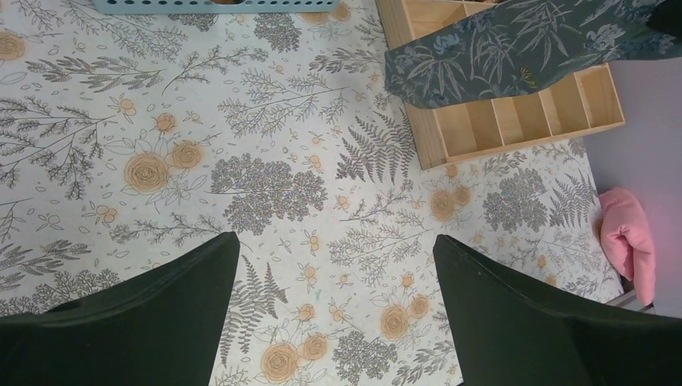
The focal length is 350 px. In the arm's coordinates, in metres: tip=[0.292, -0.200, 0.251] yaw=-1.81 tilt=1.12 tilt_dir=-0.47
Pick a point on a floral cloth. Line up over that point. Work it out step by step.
Floral cloth: at (195, 126)
Where the gripper would land: (243, 254)
Offset right in the picture ≈ -0.059 m
Offset up in the picture ≈ 0.133 m
Picture right, in the arm's axes = (cos(yaw), sin(yaw)) = (cos(-1.81), sin(-1.81)) = (-0.237, -0.972)
Picture up, in the arm's axes = (-sin(yaw), cos(yaw)) = (0.972, -0.237)
Move = offset right * picture right + offset up * picture up = -0.059 * (-0.237, -0.972) + 0.133 * (0.972, -0.237) = (0.143, 0.026) m
New position = tip + move = (0.292, -0.200) + (0.143, 0.026) = (0.435, -0.174) m
Distance to move = sqrt(0.143^2 + 0.026^2) = 0.145 m
Lined up already (within 0.02 m)? 0.145 >= 0.02, so no
